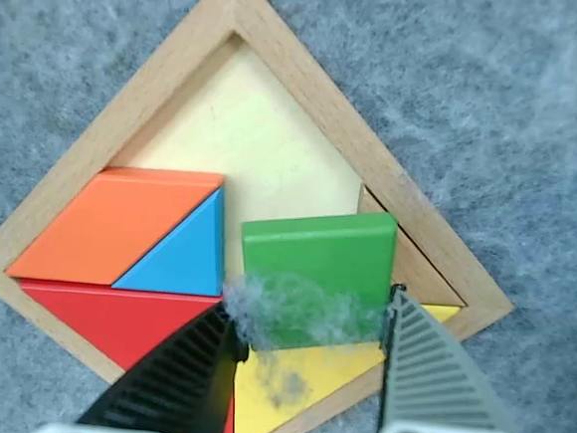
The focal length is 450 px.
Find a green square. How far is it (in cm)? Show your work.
Pixel: (322, 269)
Edges: (262, 285), (390, 276)
Span in pixels = sqrt((390 - 262)**2 + (285 - 276)**2) = 128 px
True span ~ 3.0 cm
Distance = focal length * true span / span in pixels = 450 * 3.0 / 128 = 10.5 cm
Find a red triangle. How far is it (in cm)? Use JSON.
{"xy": [123, 323], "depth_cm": 14.2}
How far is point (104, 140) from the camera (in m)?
0.120
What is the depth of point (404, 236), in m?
0.126
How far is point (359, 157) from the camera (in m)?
0.118
